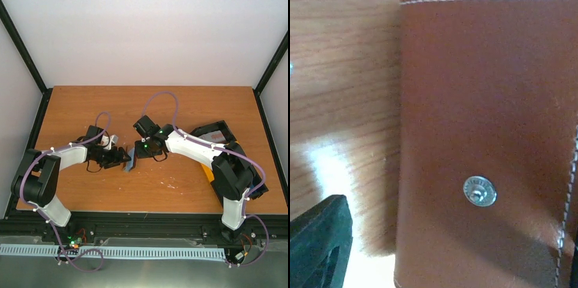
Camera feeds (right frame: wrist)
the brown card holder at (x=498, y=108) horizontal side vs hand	Right.
